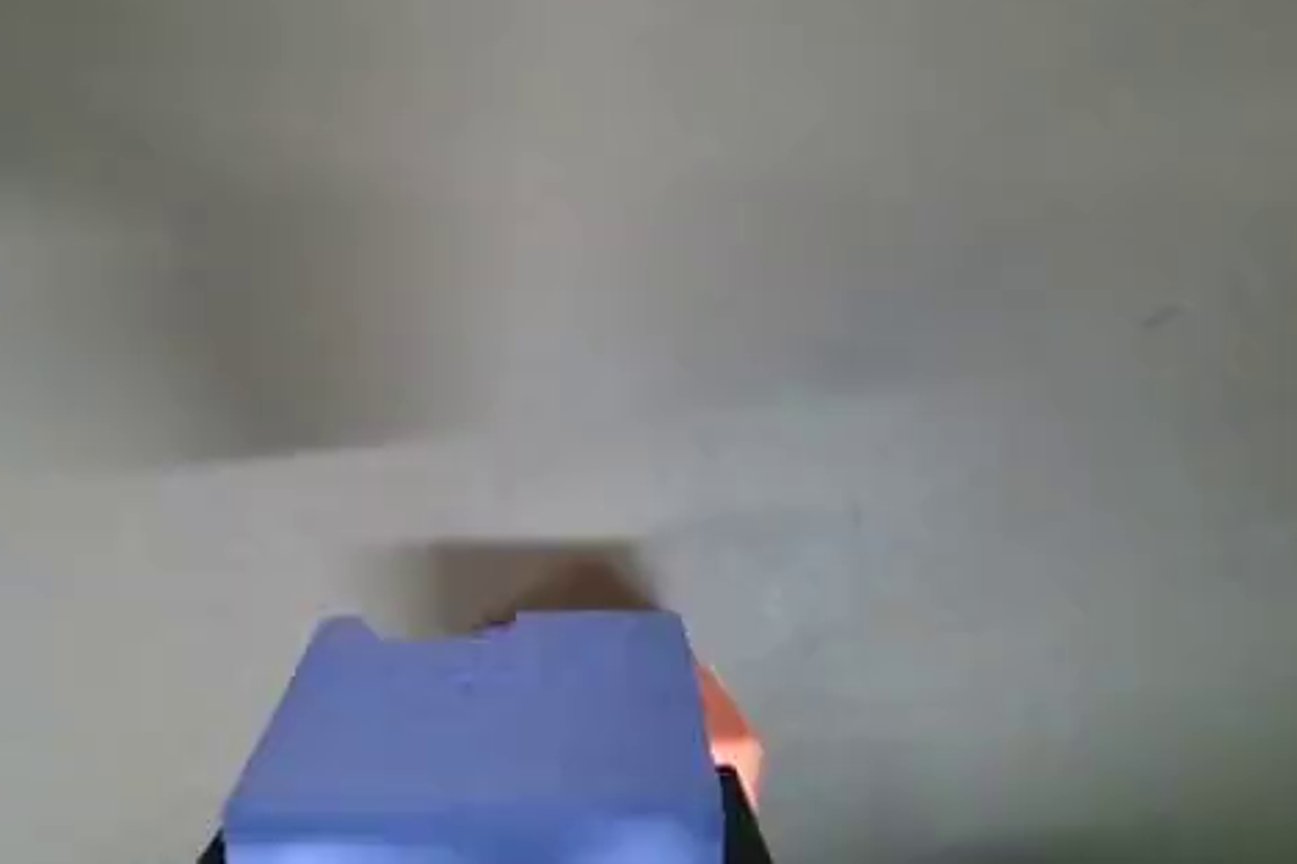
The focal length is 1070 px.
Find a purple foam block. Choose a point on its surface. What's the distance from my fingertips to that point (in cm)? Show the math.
Where the fingertips would meet: pixel (505, 801), depth ≈ 15.6 cm
Purple foam block: pixel (470, 823), depth ≈ 11.7 cm
Forward = object depth - fingertip depth = 11.7 - 15.6 = -3.9 cm
Right of the fingertips ≈ -0.2 cm
Down from the fingertips ≈ -1.1 cm
Total distance = √(forward² + right² + down²) = √((-3.9)² + (-0.2)² + (-1.1)²) = 4.1 cm
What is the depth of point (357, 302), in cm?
26.4
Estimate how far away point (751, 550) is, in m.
0.30
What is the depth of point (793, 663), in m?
0.31
